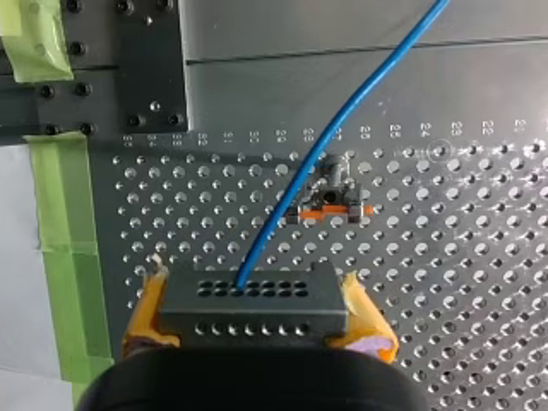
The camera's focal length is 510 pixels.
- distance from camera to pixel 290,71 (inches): 14.6
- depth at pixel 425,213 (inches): 14.8
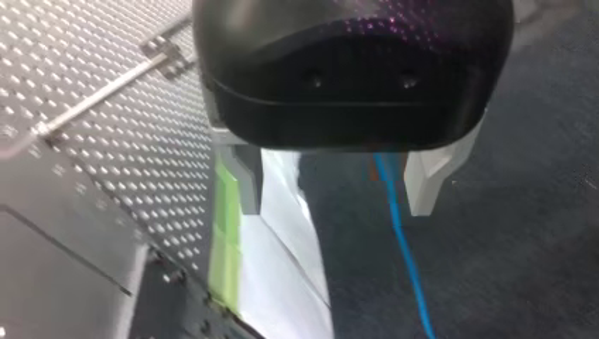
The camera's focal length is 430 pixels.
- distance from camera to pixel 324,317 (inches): 27.9
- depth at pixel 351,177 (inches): 38.4
